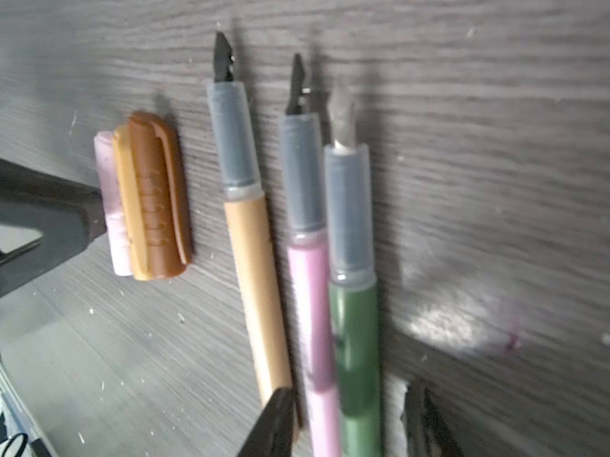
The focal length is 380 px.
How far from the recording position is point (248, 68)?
0.106 meters

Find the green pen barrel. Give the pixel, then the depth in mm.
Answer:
(357,346), 93 mm

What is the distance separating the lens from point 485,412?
8.3cm

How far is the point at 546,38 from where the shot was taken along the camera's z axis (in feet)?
0.180

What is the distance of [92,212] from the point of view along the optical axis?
0.179 meters

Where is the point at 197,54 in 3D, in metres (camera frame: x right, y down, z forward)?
(-0.033, -0.052, 0.120)

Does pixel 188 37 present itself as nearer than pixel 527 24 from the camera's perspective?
No

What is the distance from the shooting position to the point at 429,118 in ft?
0.239

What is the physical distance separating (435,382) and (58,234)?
0.141 meters

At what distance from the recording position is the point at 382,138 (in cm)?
8.2

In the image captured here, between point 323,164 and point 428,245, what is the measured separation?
32mm

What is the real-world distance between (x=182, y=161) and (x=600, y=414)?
0.138 meters

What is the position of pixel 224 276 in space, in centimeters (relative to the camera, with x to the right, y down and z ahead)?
(-2.8, 1.6, 14.5)

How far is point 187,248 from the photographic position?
15.4 centimetres

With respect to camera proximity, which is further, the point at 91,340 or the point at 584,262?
the point at 91,340

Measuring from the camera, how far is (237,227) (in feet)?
0.368

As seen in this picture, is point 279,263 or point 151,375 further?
point 151,375

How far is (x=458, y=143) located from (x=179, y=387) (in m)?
0.177
